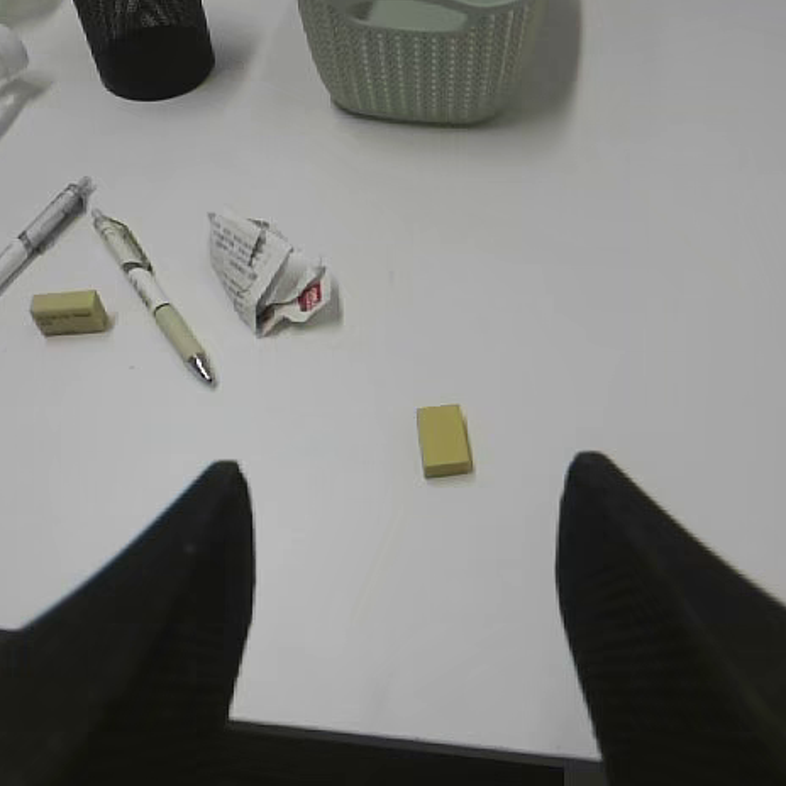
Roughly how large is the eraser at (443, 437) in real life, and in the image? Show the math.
Real size ≈ 3.4 cm
Endpoints: (439, 405), (449, 477)
Size in pixels = √((449 - 439)² + (477 - 405)²) = 73 px
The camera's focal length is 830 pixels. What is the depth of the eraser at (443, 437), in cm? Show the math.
Distance = focal length × real size / size in pixels = 830 × 3.4 / 73 = 38.7 cm
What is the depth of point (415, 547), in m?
0.356
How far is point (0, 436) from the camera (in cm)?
39.6
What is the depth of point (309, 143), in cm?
52.4
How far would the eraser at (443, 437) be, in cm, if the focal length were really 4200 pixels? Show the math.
Distance = focal length × real size / size in pixels = 4200 × 3.4 / 73 = 195.6 cm
